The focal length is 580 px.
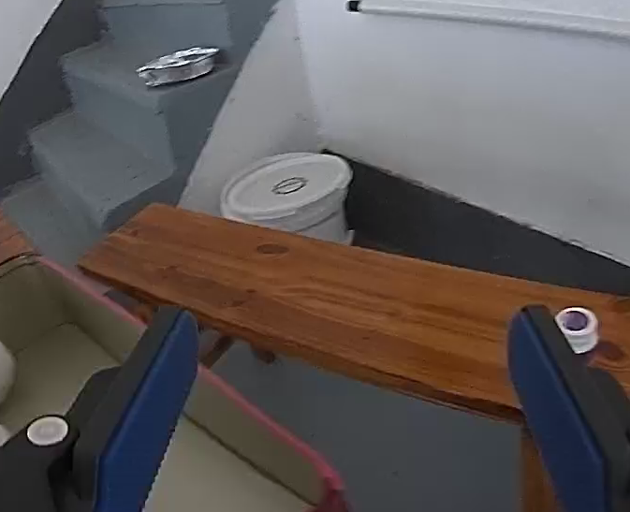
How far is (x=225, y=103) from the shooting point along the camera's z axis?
138.6 cm

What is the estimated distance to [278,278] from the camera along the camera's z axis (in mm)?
857

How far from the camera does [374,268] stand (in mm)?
833

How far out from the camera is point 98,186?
4.697ft

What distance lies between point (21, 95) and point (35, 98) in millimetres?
54

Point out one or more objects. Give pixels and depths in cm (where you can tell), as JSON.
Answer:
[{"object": "white bucket", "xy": [287, 194], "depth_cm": 130.6}, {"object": "small purple-capped jar", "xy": [578, 325]}, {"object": "wooden bench", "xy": [390, 315], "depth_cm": 74.6}]

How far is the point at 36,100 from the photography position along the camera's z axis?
1908 millimetres

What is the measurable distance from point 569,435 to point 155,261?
3.059ft

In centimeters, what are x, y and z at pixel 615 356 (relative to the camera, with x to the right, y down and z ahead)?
(34.7, 12.9, 60.6)

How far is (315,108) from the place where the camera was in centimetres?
153.1

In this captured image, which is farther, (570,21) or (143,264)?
(143,264)

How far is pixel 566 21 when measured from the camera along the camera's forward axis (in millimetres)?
826

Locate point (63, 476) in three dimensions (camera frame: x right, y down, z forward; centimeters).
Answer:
(-3.7, 3.4, 7.5)

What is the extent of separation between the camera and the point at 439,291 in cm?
76.5

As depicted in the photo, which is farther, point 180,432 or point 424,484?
point 424,484

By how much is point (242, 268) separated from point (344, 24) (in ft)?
2.26

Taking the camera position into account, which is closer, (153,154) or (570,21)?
(570,21)

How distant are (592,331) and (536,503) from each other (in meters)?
0.25
